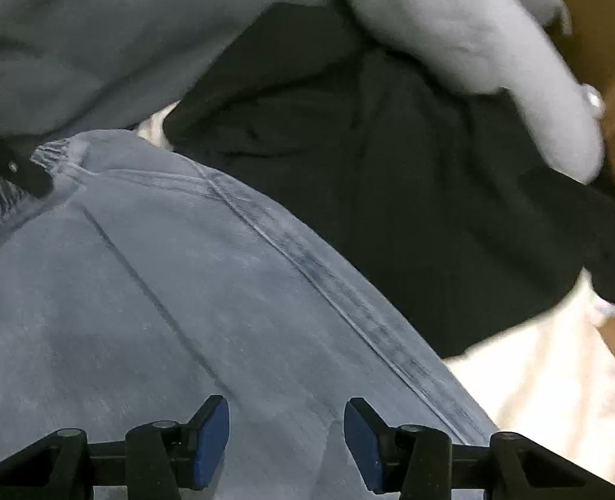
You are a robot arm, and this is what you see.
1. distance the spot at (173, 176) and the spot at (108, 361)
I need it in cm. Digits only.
10.1
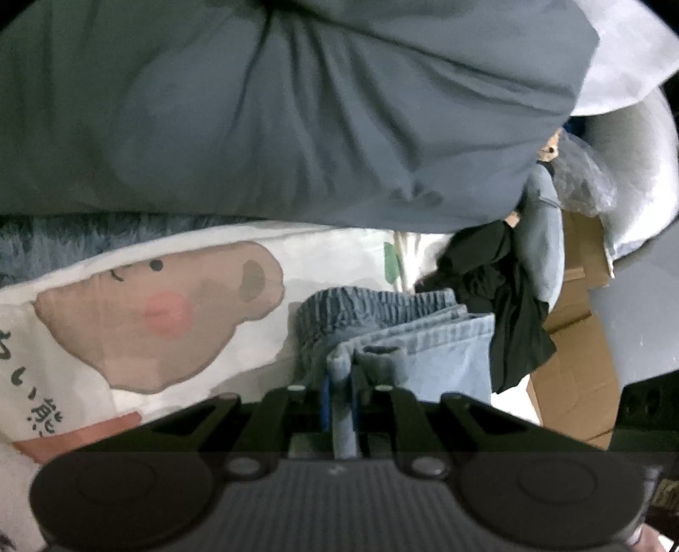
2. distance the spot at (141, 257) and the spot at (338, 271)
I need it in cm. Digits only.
19.6
